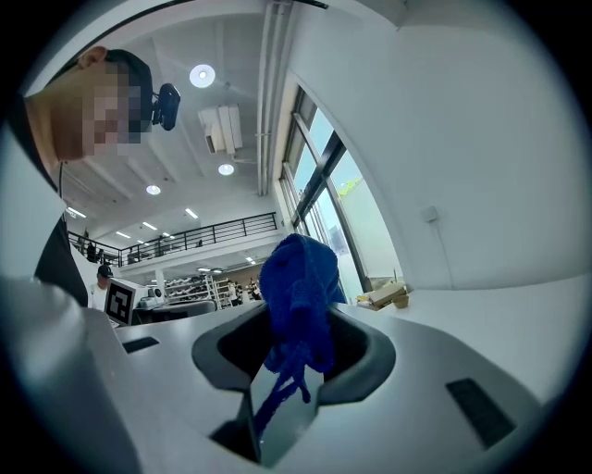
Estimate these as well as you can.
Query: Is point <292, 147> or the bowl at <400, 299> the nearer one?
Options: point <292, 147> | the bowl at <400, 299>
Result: the bowl at <400, 299>
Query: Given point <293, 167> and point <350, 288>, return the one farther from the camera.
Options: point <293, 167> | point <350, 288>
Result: point <293, 167>
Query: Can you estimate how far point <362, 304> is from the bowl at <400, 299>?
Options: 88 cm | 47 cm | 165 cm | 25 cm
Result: 47 cm
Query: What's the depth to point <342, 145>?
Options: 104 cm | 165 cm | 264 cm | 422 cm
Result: 165 cm
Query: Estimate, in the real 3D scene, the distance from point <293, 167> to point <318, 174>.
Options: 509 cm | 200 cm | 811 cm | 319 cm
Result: 200 cm
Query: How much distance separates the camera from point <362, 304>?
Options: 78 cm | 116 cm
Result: 116 cm
